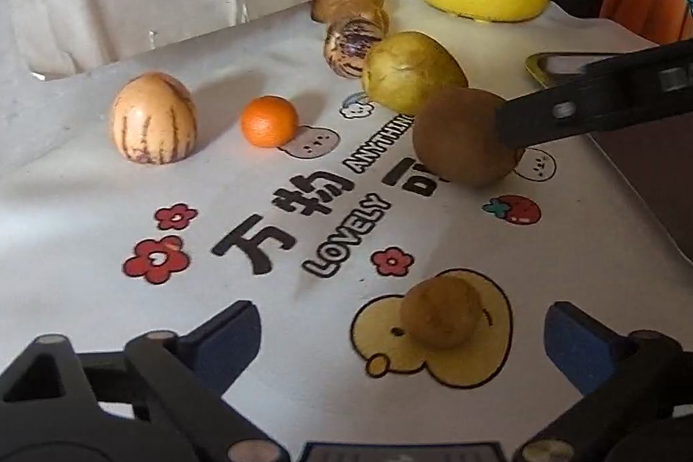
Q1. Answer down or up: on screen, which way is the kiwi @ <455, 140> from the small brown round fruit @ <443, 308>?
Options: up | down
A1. up

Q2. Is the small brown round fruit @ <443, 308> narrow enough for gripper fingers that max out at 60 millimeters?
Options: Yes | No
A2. Yes

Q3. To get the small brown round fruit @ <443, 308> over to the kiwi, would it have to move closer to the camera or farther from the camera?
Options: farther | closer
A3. farther

